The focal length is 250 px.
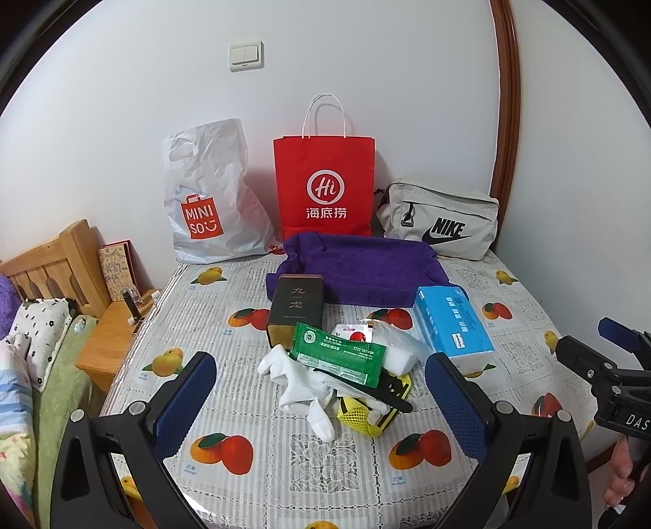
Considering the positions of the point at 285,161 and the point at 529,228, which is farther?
the point at 529,228

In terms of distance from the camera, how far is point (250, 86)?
0.481 m

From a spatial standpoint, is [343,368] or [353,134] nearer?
[343,368]

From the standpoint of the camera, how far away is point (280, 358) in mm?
311

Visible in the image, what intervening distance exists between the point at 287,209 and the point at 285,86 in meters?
0.343

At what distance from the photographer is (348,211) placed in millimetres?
586

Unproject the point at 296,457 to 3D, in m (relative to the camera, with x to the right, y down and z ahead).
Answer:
(-0.030, 0.207, 0.242)

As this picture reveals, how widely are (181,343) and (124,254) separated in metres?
0.554

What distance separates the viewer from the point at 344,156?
0.507 m

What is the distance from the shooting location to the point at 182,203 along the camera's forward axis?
0.461 metres

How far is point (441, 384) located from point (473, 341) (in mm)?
282

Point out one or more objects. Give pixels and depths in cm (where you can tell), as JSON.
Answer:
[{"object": "wooden bed headboard", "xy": [53, 269]}, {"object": "red Haidilao paper bag", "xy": [324, 183], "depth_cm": 54.4}, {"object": "blue tissue pack", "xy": [452, 326], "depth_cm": 33.6}, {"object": "grey Nike pouch", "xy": [442, 222], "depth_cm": 57.0}, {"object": "green packet", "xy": [340, 358], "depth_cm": 30.7}, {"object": "dark tea tin", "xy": [295, 307], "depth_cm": 36.6}]

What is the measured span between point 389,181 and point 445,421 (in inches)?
24.87

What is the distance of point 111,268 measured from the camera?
26.24 inches

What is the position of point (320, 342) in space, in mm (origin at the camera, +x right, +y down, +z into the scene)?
(-2, 79, 324)

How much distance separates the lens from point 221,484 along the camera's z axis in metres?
0.204

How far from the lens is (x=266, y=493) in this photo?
0.202m

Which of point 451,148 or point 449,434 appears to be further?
point 451,148
